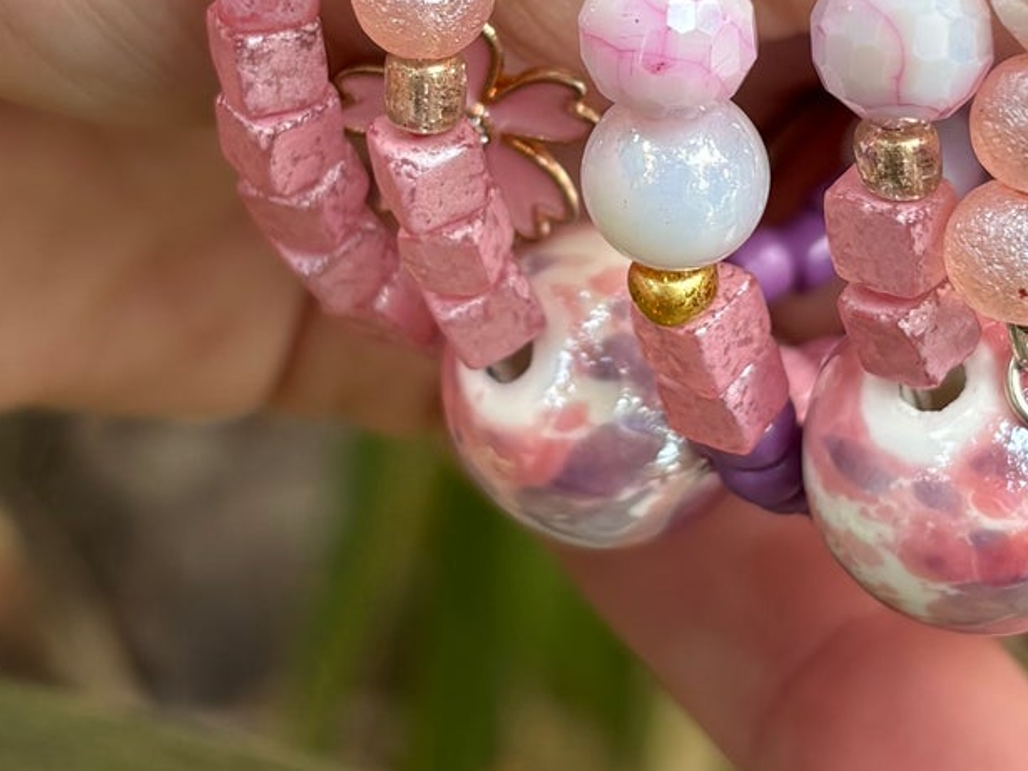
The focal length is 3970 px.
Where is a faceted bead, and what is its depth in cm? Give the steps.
Pixel: (577, 412)
Edge pixels: (542, 241), (605, 547)
Size in the image = √((605 - 542)² + (547 - 241)²) = 312 px
Real size ≈ 1.5 cm
Depth = focal length · real size / size in the image = 3970 · 1.5 / 312 = 19.1 cm
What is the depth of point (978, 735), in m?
0.206
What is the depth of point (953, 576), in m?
0.182
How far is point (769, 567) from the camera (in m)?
0.217
